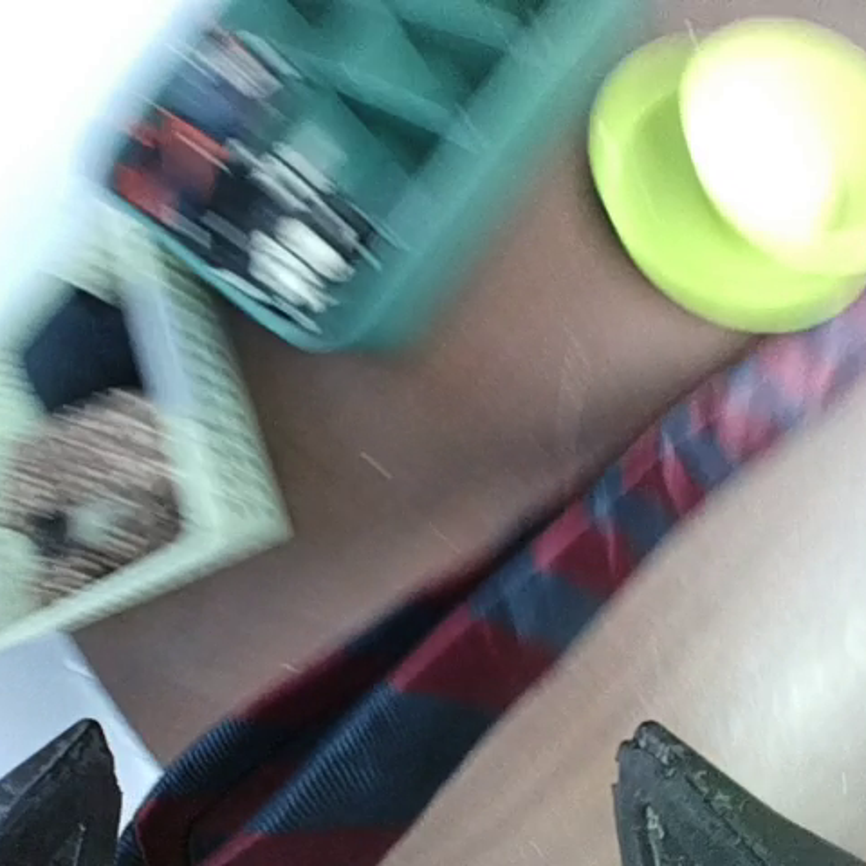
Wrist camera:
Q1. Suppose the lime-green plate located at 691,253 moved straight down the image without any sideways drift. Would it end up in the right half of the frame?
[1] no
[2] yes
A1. 2

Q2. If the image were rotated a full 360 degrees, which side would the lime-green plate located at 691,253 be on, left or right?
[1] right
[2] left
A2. 1

